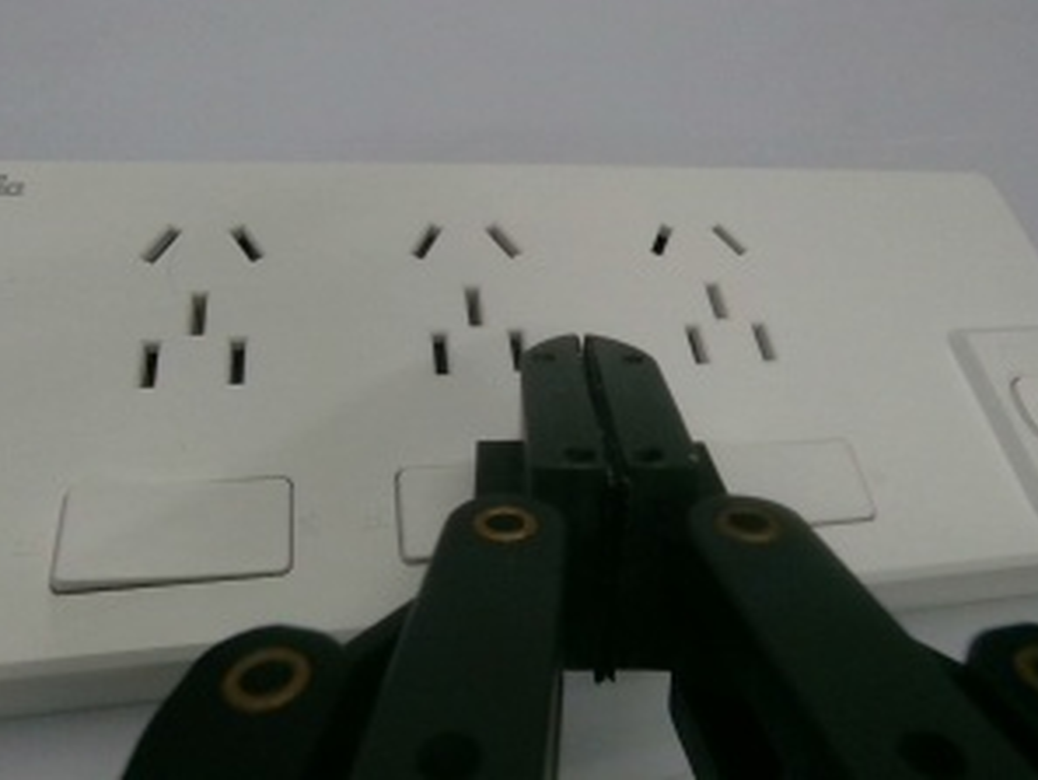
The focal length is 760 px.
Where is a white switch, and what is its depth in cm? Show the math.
Position in the image: (152, 533)
Opposite edges: (59, 539), (286, 533)
Size in pixels = √((286 - 59)² + (539 - 533)²) = 227 px
Physical size ≈ 2.8 cm
Depth = focal length · physical size / size in pixels = 760 · 2.8 / 227 = 9.4 cm
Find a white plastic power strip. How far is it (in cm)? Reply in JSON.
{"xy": [176, 379], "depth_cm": 11.2}
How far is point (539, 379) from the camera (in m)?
0.09
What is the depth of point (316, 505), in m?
0.10
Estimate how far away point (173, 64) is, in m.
0.18
